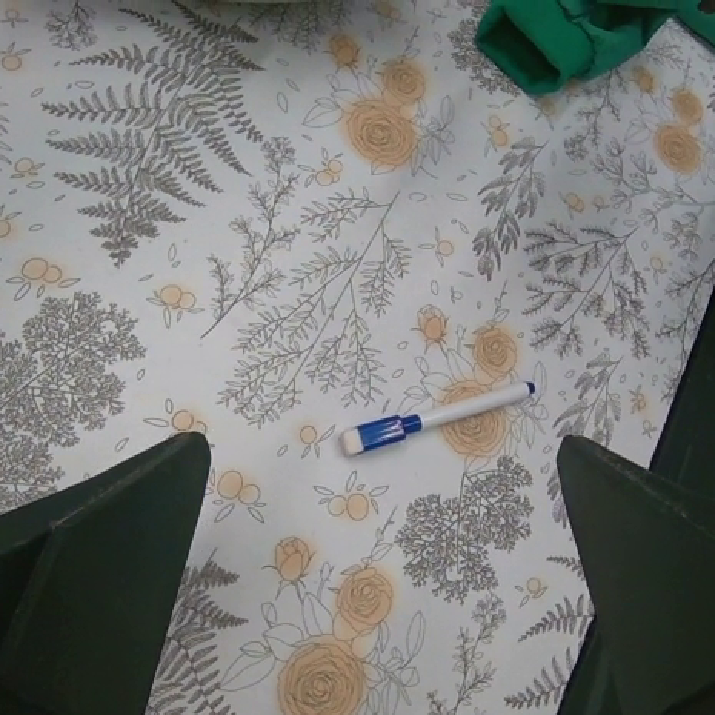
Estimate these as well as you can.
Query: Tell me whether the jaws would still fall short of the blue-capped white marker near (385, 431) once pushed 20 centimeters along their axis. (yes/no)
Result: No
